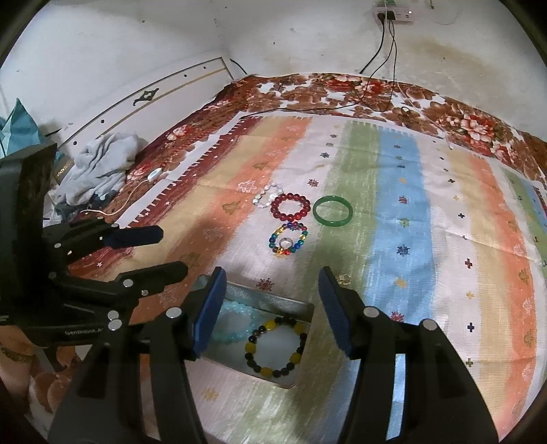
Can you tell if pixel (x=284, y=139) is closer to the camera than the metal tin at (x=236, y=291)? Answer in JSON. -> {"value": false}
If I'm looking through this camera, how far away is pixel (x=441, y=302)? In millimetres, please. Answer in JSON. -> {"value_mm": 213}
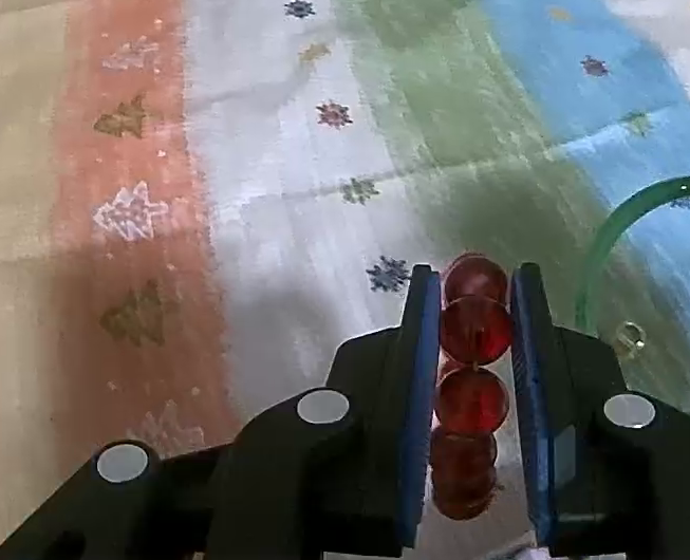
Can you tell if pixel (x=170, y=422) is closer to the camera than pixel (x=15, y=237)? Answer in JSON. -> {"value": true}
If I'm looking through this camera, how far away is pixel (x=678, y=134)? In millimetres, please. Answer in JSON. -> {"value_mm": 384}
